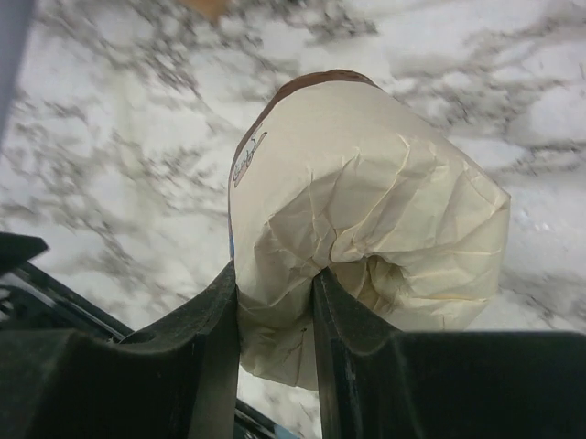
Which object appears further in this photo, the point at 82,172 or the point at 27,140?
the point at 27,140

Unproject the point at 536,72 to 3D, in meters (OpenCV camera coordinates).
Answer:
(0.184, -0.114, 0.271)

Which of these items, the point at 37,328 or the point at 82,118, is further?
the point at 82,118

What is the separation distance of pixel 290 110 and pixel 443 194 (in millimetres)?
71

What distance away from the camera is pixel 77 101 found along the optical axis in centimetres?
49.5

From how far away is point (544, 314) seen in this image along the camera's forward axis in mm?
260

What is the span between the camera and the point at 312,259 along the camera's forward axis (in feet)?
0.410

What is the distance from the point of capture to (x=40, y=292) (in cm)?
49.2

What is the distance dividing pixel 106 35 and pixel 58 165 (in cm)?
19.3

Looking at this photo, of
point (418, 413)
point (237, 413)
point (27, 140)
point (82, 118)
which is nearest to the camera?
point (418, 413)

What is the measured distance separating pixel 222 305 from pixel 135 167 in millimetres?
396

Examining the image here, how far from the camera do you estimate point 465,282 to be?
0.134 metres

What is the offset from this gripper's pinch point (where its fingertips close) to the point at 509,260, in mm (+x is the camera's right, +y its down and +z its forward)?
(169, 10, 122)

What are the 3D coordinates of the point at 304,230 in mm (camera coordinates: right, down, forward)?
(3, 3, 117)

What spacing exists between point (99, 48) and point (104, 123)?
10.9cm

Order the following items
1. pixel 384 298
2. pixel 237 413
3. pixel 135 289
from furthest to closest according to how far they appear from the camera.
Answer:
pixel 135 289
pixel 384 298
pixel 237 413

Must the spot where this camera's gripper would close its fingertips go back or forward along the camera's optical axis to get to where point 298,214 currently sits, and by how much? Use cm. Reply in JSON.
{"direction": "back", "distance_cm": 3.5}

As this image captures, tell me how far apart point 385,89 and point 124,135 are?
324 millimetres

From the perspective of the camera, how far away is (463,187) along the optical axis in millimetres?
121

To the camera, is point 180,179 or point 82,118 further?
point 82,118

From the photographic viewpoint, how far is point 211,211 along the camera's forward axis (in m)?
0.388

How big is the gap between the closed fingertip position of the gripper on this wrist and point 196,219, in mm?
269

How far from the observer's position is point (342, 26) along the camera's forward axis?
1.112 feet

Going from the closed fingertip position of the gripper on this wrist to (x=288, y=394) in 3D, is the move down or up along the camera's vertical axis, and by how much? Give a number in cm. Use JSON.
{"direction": "down", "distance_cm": 14.5}

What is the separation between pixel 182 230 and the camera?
1.323 feet

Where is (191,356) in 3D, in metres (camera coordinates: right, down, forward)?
(-0.018, 0.024, 0.063)

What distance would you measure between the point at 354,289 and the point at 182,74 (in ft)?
1.213
